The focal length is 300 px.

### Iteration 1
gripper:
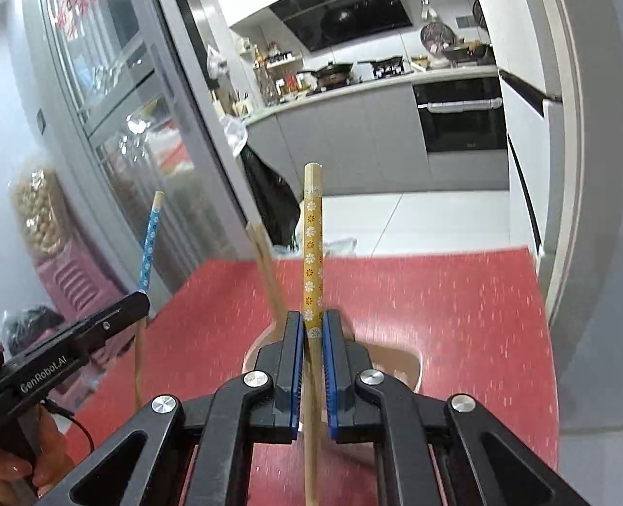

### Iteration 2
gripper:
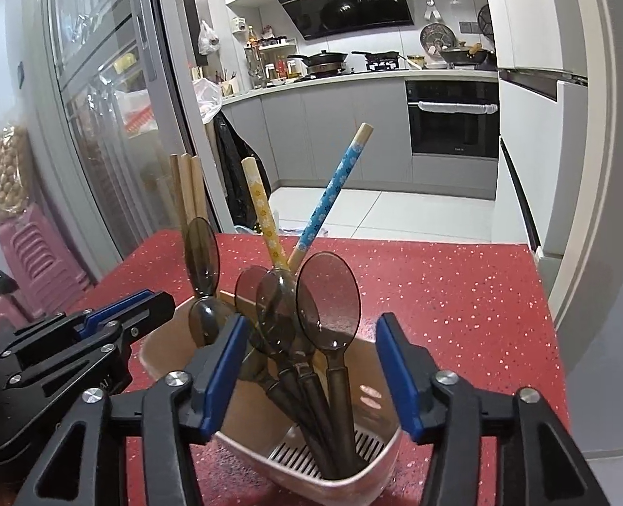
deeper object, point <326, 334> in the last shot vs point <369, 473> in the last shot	point <326, 334> in the last shot
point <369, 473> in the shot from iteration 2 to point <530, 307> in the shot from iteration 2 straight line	29.9 cm
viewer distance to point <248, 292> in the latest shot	17.1 cm
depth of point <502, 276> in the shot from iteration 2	33.3 cm
